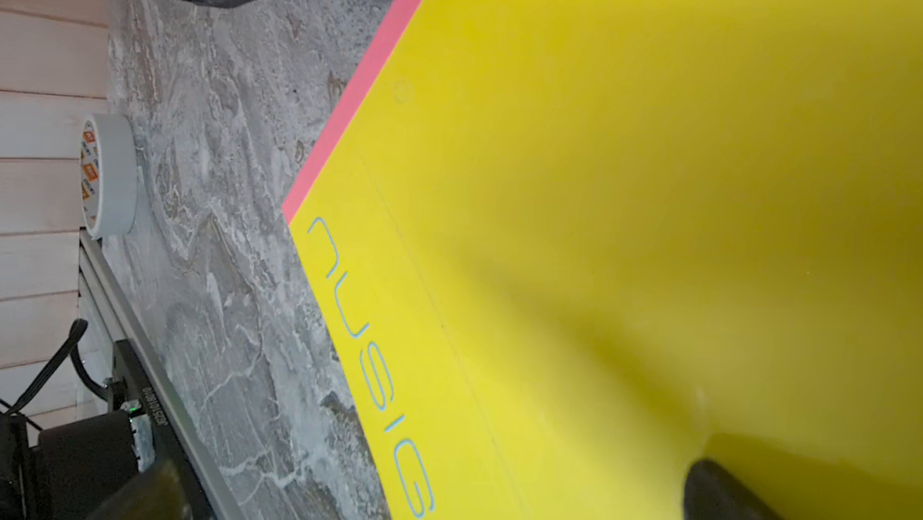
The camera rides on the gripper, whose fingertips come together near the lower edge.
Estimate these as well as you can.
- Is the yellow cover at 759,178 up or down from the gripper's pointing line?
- up
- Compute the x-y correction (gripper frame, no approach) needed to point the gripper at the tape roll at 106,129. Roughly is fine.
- left: 0.26 m / down: 0.05 m
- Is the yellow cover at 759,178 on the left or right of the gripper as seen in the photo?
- right
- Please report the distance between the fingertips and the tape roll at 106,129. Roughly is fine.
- about 0.42 m
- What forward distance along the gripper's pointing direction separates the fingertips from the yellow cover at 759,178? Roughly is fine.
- about 0.02 m
